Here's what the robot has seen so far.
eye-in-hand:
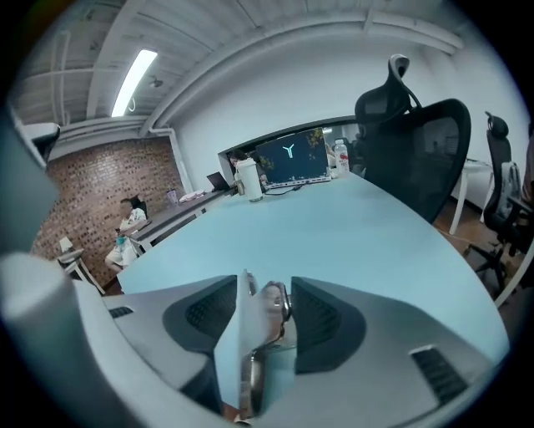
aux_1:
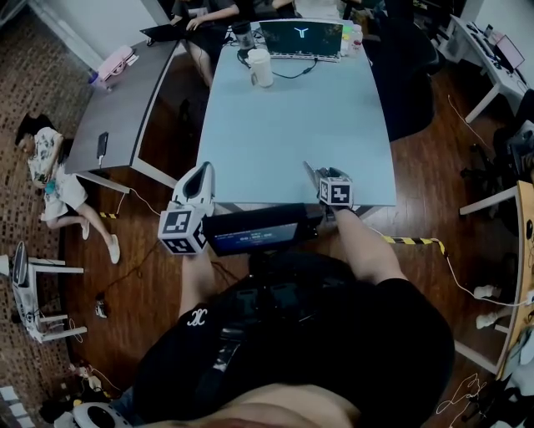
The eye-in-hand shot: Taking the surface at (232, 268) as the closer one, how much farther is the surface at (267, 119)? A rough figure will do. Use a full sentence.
The offset in depth of the surface at (267, 119) relative to the surface at (232, 268) is 1378 mm.
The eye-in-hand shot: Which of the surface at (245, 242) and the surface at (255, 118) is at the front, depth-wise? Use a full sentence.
Weighing the surface at (245, 242) against the surface at (255, 118) for camera distance, the nearer is the surface at (245, 242).
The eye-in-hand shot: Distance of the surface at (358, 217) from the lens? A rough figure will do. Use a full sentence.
The surface at (358, 217) lies at roughly 250 mm from the camera.
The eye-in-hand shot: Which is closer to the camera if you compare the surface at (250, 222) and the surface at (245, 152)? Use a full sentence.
Of the surface at (245, 152) and the surface at (250, 222), the one nearer the lens is the surface at (250, 222).
